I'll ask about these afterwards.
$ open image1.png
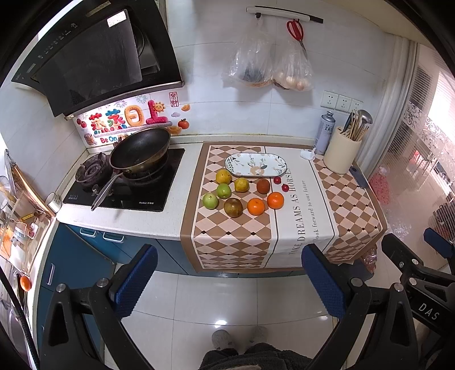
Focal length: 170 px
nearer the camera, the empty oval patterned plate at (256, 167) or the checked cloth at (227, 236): The checked cloth.
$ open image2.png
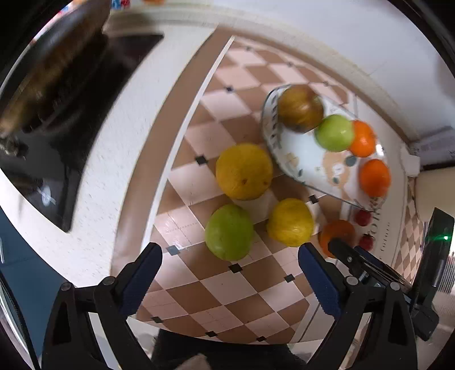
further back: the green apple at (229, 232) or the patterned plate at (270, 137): The patterned plate.
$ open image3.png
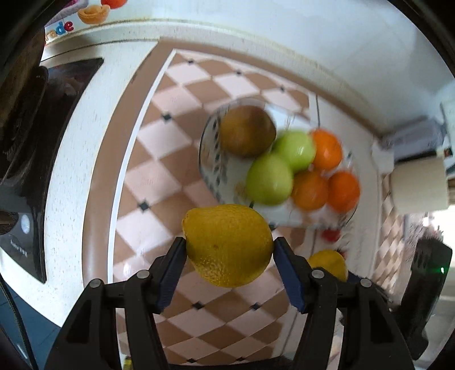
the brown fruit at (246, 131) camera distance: 6.6 in.
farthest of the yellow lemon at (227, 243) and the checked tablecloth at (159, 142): The checked tablecloth.
